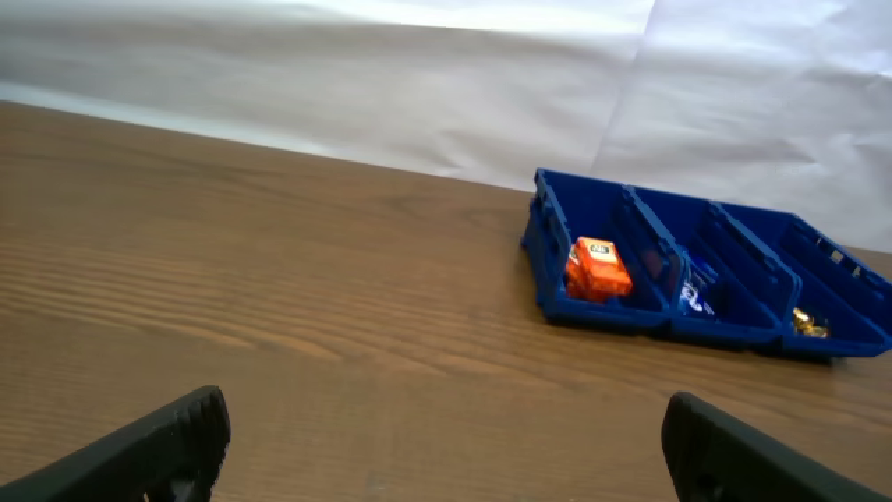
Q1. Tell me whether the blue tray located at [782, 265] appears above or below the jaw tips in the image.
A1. The blue tray located at [782, 265] appears above the jaw tips in the image.

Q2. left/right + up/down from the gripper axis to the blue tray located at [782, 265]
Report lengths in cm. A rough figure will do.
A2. In the gripper's own frame, pointing the fingers straight at the blue tray located at [782, 265] calls for a shift of 28 centimeters right and 11 centimeters down.

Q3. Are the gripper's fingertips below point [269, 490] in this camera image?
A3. No.

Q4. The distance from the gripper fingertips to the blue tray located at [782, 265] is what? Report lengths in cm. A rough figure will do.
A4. The blue tray located at [782, 265] is 41 centimeters away.

